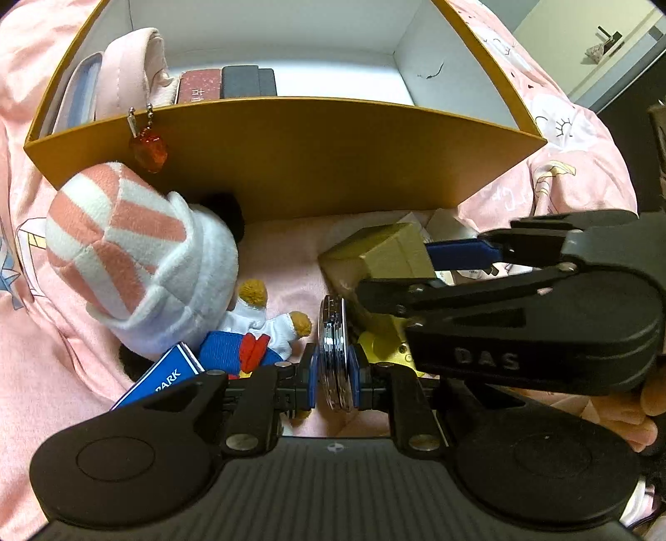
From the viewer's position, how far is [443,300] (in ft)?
0.359

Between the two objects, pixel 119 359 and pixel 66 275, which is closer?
pixel 66 275

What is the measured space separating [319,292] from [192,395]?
0.416ft

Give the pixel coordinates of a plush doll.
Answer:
[137, 266]

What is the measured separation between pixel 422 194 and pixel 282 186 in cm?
10.4

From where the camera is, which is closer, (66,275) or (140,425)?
(140,425)

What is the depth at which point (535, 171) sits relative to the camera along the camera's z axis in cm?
27.3

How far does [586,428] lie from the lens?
5.4 cm

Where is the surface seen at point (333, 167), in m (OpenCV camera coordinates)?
(-0.001, -0.064, 0.159)

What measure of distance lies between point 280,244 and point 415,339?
0.415ft

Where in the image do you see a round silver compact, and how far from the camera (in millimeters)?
(335,357), 128 millimeters

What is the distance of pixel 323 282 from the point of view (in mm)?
204

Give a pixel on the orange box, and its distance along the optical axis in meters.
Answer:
[316, 162], 0.152 meters

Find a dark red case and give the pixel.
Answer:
(199, 85)

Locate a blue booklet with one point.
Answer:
(160, 380)

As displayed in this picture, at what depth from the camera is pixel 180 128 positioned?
105mm

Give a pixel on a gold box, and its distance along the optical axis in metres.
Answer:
(385, 254), 0.158 metres

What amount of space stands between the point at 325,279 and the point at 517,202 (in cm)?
20.9

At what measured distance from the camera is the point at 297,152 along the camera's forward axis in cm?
14.0

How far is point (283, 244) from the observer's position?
202 millimetres

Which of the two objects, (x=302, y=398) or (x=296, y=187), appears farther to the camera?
(x=296, y=187)

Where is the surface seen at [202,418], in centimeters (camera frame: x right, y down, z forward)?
(-3.4, 3.4, 7.1)

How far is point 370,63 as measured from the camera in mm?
272
